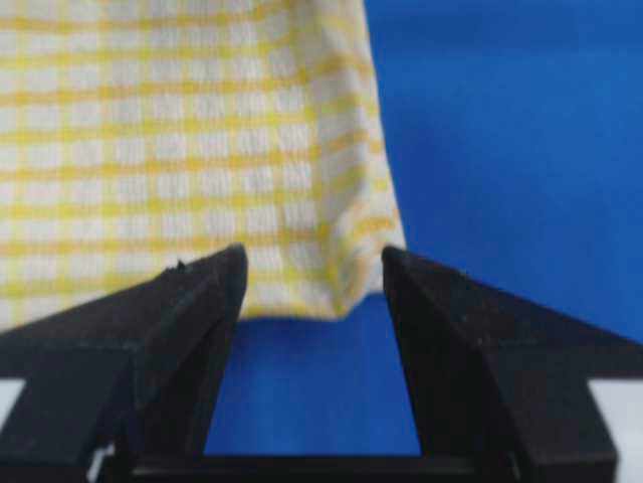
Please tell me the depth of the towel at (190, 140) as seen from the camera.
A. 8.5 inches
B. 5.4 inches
A
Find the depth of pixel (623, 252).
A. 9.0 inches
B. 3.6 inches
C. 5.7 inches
A
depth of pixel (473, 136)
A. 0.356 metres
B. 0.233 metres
B
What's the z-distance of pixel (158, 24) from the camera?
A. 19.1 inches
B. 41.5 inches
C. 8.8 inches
C
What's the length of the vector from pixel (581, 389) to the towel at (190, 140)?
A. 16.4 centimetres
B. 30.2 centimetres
A
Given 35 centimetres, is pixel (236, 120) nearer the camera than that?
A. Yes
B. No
A
